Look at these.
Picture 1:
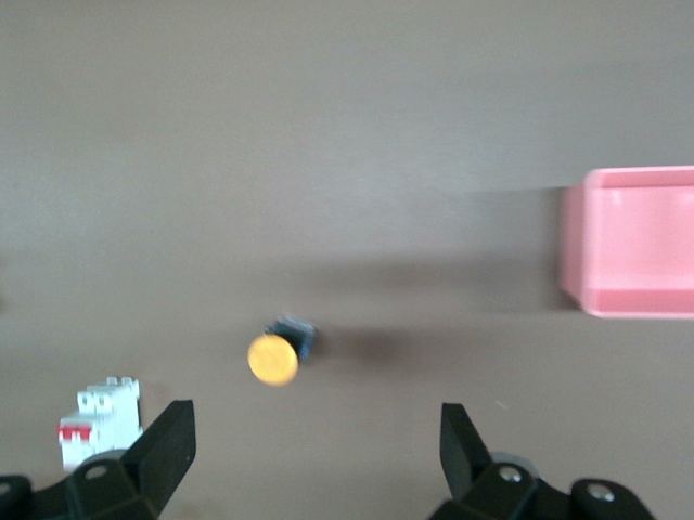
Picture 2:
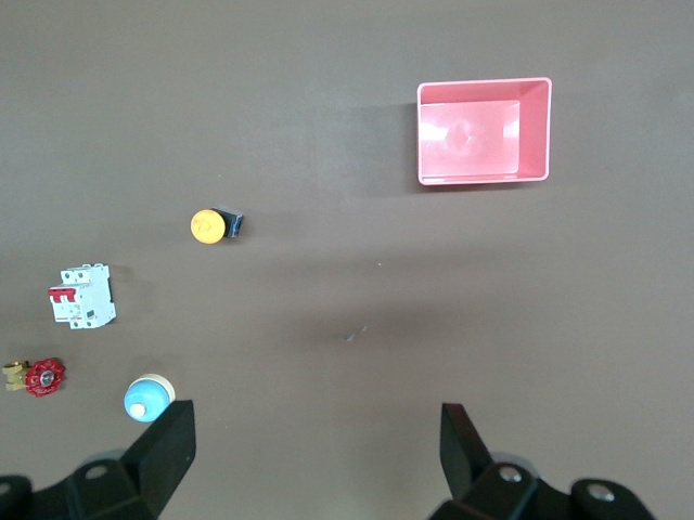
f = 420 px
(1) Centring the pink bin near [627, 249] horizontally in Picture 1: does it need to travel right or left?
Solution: left
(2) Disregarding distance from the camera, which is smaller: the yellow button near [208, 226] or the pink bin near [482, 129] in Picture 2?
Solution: the yellow button
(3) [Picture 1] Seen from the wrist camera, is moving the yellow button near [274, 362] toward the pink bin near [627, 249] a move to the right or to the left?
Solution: right
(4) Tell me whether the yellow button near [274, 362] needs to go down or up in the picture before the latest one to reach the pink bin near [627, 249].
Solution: up
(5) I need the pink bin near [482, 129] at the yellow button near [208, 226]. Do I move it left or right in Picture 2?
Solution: left
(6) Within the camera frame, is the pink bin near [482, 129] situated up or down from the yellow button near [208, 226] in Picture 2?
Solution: up
